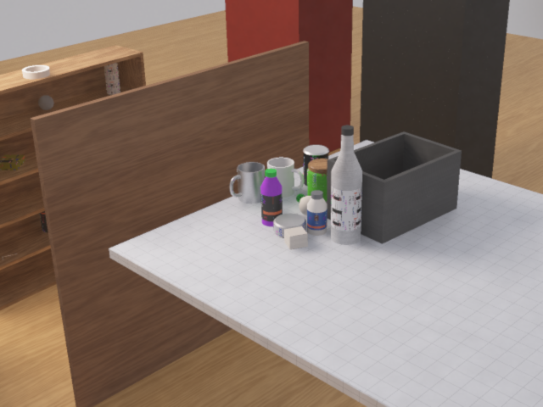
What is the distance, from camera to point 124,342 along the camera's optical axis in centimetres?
259.1

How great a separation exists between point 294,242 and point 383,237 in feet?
0.732

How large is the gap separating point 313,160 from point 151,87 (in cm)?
51.8

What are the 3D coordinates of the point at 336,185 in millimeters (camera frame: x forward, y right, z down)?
(2012, 159, -45)

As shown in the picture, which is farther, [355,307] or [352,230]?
[352,230]

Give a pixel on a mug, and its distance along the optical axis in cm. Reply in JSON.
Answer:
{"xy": [286, 175], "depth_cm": 230.6}

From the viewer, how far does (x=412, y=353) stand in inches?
65.02

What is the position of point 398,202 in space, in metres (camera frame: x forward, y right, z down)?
(2.059, 0.318, -0.003)

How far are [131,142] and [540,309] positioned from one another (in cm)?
122.7

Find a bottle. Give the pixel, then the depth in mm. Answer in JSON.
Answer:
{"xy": [316, 214], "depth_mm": 2093}

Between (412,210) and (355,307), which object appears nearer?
(355,307)

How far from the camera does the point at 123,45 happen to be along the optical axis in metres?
6.646

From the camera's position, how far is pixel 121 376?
2627mm

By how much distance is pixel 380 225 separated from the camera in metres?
2.053

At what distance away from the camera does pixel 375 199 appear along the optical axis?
2.040 m

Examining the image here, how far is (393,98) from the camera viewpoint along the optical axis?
362.5 cm

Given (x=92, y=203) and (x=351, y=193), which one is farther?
(x=92, y=203)

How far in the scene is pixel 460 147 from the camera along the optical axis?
3.506 meters

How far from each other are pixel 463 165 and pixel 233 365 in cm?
144.9
